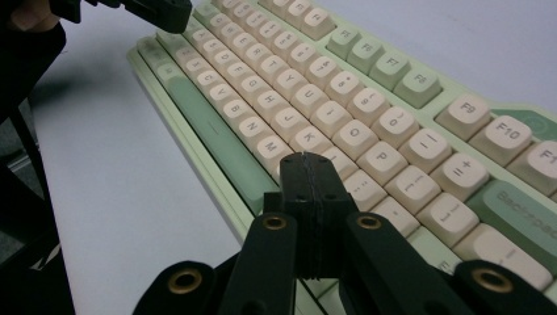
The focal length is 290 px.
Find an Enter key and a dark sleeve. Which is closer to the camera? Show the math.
Enter key: pixel (505, 208), depth: about 11.2 cm
Dark sleeve: pixel (29, 49), depth: about 22.7 cm
Comparison: 11.2 < 22.7
Closer: Enter key
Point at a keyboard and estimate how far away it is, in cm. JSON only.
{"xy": [277, 82], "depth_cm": 17.8}
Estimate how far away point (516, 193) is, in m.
0.11
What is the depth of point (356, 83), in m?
0.16
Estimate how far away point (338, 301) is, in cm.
10.6
